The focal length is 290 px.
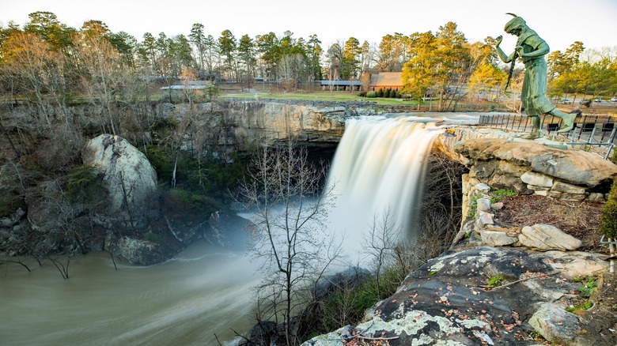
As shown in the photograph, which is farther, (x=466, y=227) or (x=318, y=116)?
(x=318, y=116)

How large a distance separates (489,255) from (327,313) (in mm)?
6070

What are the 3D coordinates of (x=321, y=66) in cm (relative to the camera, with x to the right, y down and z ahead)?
(283, -2309, 6216)

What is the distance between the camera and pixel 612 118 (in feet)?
54.0

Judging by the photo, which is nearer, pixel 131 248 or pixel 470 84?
pixel 131 248

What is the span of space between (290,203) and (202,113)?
11.1 meters

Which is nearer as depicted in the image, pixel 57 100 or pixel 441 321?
pixel 441 321

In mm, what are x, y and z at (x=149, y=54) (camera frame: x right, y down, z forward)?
(-26171, -19645, 47250)

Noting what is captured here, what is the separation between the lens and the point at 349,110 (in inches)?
887

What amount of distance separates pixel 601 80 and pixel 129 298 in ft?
142

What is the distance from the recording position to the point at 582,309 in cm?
431

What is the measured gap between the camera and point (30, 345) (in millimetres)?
12031

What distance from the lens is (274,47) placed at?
49.7 metres

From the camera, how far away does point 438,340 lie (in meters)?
4.39

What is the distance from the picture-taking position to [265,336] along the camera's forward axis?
36.0 feet

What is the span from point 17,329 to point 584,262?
66.8 ft

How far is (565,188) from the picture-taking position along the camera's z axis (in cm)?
797

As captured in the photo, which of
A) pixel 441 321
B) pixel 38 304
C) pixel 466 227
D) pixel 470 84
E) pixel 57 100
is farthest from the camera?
pixel 470 84

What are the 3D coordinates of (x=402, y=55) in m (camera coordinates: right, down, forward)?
(21.05, -26.38, 64.31)

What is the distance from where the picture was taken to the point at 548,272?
17.4 ft

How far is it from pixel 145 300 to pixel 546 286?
16557 mm

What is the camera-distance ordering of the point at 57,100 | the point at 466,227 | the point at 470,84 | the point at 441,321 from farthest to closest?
the point at 470,84, the point at 57,100, the point at 466,227, the point at 441,321

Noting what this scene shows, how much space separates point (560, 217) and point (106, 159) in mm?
23829
